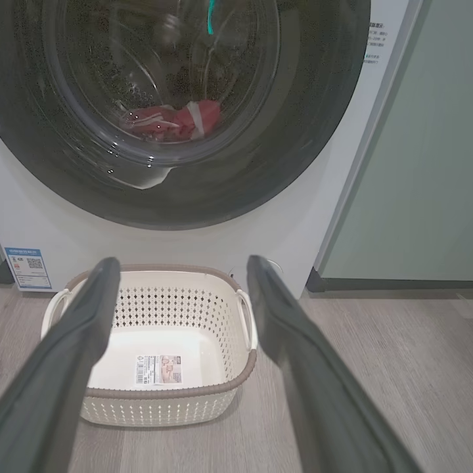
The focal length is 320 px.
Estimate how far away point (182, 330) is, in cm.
67.6
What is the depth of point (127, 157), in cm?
52.0
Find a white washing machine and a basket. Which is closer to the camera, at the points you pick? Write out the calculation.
White washing machine: pixel (165, 119), depth ~ 58.3 cm
Basket: pixel (182, 327), depth ~ 67.6 cm
Comparison: 58.3 < 67.6
Closer to the camera: white washing machine
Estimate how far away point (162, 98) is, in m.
0.56
